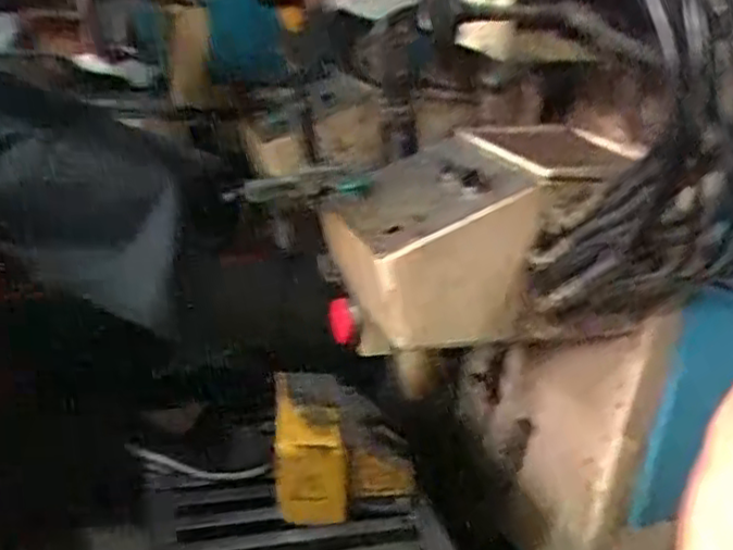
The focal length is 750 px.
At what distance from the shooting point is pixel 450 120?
1.489m

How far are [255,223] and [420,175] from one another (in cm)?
29.3

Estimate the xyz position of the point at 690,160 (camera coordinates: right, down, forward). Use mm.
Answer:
(287, -102, 669)

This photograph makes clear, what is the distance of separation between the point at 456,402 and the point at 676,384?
16.35 inches

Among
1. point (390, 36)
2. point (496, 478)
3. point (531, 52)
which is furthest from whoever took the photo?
point (496, 478)

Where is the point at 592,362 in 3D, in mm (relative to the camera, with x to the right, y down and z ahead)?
(402, 156, 1343)

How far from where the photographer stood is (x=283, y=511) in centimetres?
113.6

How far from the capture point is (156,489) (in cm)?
121.0

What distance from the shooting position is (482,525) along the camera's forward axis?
1.260 meters

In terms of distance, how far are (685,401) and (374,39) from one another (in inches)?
26.55

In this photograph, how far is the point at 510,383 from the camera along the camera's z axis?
135.3 centimetres

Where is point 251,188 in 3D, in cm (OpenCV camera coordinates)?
(-16.9, -12.8, 111.2)

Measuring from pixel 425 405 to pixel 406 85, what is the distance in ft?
1.836

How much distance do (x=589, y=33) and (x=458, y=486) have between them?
2.547ft

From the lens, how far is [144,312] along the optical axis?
46.84 inches

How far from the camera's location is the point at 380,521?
1.202 m

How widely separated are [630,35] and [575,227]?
9.40 inches

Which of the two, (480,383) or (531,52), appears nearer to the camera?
(531,52)

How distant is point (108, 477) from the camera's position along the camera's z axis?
1188 mm

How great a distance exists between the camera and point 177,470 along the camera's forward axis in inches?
49.54

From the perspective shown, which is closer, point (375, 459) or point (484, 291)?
point (484, 291)

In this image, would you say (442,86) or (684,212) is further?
(442,86)

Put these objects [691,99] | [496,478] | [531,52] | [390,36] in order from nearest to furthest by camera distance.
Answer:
1. [691,99]
2. [531,52]
3. [390,36]
4. [496,478]
